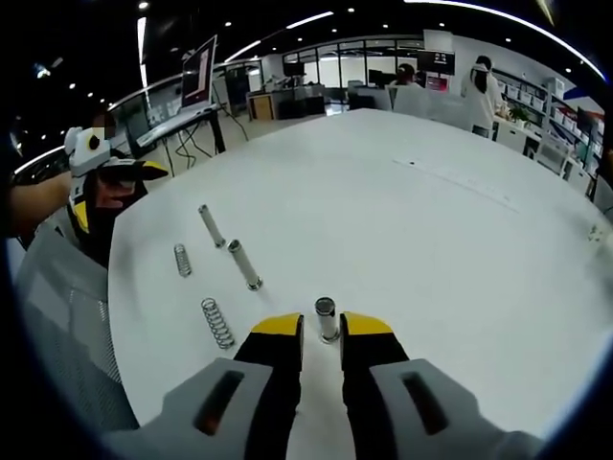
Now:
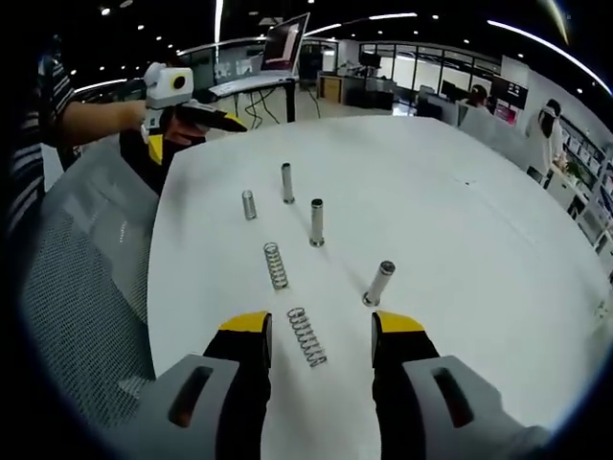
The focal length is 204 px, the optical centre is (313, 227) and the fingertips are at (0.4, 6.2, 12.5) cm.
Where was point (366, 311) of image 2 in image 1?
[326, 347]
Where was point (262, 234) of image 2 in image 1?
[200, 289]
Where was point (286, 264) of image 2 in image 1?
[228, 318]
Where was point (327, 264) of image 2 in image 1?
[269, 307]
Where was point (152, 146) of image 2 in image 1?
[78, 215]
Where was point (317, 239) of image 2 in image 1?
[253, 281]
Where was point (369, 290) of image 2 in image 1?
[321, 329]
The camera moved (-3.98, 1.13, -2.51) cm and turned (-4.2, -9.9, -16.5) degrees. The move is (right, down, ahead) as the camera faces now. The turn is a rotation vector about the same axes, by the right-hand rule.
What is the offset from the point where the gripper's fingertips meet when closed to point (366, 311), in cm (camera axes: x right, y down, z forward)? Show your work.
Match in image 1: (326, 347)
Lens distortion: too large to triangulate
Estimated depth ~ 16.8 cm
Right of the camera ~ 4.7 cm
Down from the camera ~ 7.6 cm
Offset = (right, down, depth) - fingertips = (4.7, 7.6, 16.8) - (0.4, 6.2, 12.5) = (4.3, 1.4, 4.3) cm
Between the fingers? no
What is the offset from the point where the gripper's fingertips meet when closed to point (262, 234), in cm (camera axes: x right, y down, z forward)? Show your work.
Match in image 1: (200, 289)
Lens distortion: too large to triangulate
Estimated depth ~ 23.7 cm
Right of the camera ~ -6.1 cm
Down from the camera ~ 0.8 cm
Offset = (right, down, depth) - fingertips = (-6.1, 0.8, 23.7) - (0.4, 6.2, 12.5) = (-6.5, -5.4, 11.2) cm
Between the fingers? no
